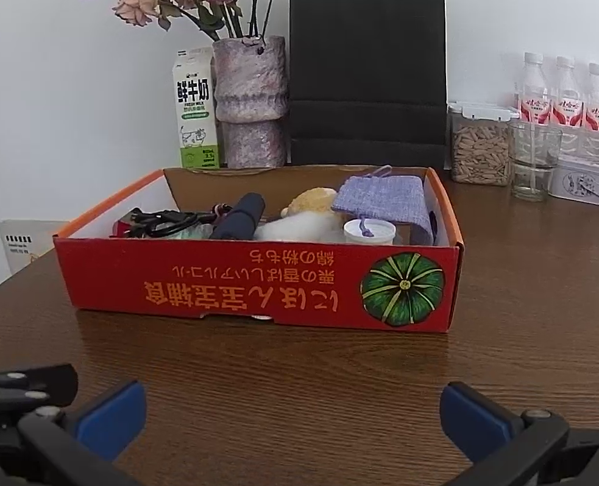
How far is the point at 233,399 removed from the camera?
0.883 ft

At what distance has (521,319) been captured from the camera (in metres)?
0.334

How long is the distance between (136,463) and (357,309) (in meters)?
0.184

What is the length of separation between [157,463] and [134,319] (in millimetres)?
162

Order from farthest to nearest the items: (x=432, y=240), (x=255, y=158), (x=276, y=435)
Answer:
(x=255, y=158) > (x=432, y=240) > (x=276, y=435)

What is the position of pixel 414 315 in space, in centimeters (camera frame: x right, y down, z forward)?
(8.3, 5.2, 31.7)

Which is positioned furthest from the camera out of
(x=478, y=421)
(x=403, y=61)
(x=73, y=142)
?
(x=73, y=142)

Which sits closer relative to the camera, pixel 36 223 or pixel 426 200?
pixel 426 200

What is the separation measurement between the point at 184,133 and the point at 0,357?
0.578 metres

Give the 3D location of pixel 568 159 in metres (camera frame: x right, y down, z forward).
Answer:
(0.419, -0.137, 0.613)

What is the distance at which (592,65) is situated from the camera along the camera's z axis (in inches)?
24.59

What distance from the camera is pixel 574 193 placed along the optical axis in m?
0.617

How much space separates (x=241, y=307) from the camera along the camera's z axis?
13.34 inches

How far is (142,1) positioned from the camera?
24.03 inches

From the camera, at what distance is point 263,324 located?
34.5cm

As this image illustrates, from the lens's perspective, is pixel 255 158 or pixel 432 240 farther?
pixel 255 158

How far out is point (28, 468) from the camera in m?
0.071

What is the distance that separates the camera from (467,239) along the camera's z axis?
19.11 inches

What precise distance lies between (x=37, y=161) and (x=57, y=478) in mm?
1222

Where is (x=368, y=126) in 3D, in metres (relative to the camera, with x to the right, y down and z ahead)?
(0.109, -0.186, 0.702)

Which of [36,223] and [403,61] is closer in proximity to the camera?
[403,61]

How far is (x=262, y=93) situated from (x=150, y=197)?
315 millimetres

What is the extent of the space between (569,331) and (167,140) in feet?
2.781
